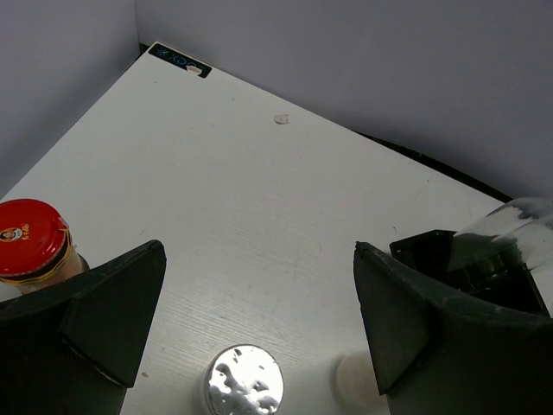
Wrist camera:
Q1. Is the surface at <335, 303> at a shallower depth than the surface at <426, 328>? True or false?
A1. False

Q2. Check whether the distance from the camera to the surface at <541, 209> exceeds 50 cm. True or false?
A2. False

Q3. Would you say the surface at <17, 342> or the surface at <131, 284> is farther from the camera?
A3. surface at <131, 284>

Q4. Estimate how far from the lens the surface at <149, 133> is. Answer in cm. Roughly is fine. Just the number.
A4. 51

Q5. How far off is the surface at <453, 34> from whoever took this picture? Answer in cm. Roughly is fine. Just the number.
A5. 49

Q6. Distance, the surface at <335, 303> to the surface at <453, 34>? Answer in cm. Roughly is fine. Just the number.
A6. 42

